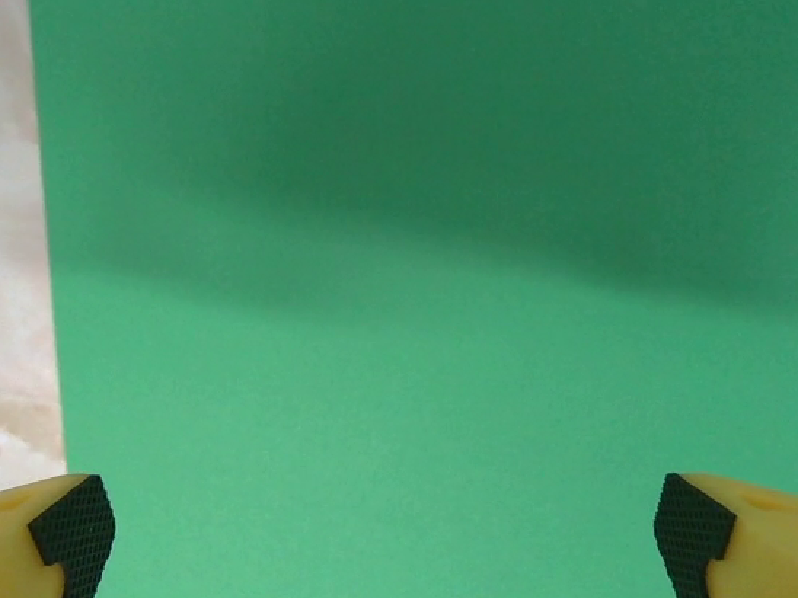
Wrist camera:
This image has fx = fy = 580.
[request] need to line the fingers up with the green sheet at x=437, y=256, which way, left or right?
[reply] Should be right.
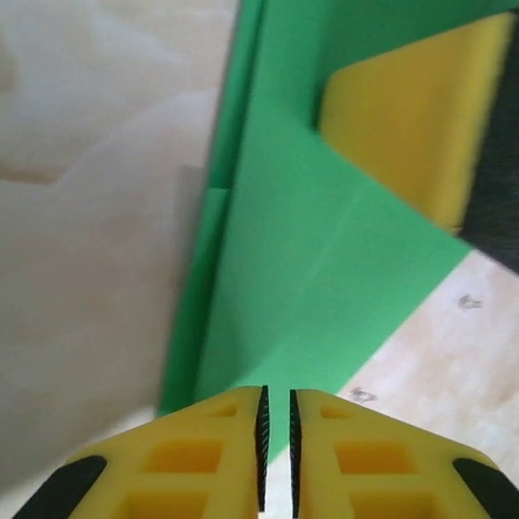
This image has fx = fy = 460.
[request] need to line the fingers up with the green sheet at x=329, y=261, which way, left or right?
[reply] Should be right.
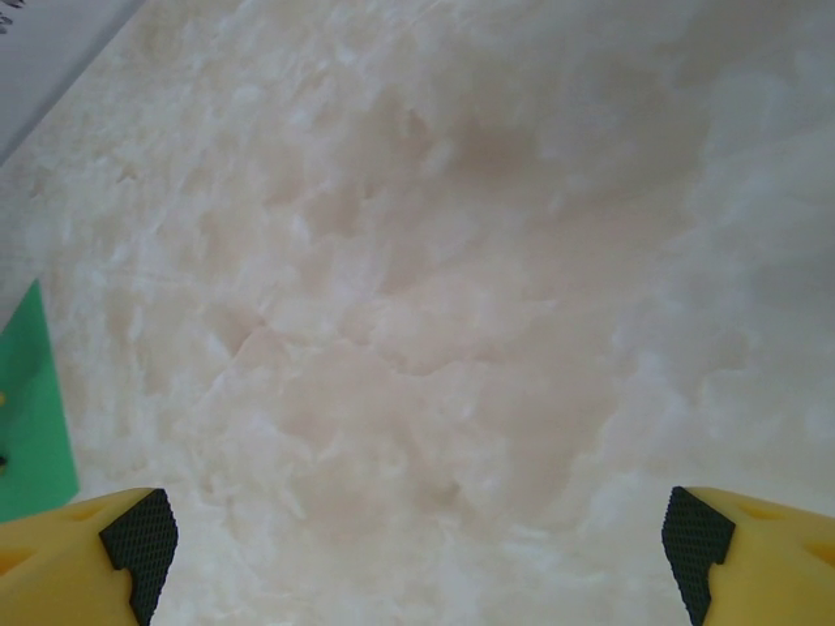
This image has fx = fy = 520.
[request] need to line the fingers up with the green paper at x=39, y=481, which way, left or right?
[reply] Should be left.
